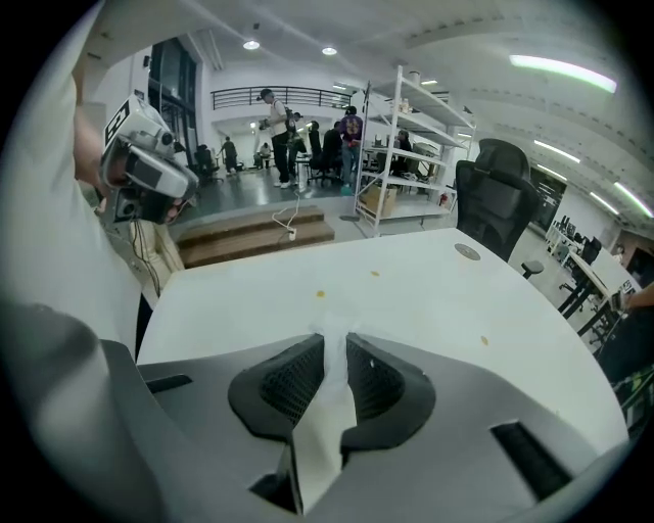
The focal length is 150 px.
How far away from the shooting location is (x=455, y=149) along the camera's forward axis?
2204 millimetres

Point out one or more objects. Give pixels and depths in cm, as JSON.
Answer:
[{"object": "round grey grommet", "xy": [467, 250], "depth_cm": 25.3}]

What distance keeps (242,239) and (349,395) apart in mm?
1726

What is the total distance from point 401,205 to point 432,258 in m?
2.643

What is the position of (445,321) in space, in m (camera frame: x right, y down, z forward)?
(0.117, 0.065, 0.136)

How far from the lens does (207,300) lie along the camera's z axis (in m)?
0.141

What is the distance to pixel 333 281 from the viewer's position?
0.585 feet

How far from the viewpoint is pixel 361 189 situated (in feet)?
7.472

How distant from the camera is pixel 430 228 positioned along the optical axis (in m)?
2.262

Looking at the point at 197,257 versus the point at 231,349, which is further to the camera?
the point at 197,257

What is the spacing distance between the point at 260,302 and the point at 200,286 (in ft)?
0.295

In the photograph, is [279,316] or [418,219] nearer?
[279,316]

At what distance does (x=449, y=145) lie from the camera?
2.139 m

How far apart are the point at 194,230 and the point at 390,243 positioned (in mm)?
2177

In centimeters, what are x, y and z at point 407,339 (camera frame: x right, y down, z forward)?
(6.6, 7.3, 12.3)

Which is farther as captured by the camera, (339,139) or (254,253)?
(339,139)

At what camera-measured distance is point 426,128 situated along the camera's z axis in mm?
1500

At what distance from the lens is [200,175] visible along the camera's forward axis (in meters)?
2.968
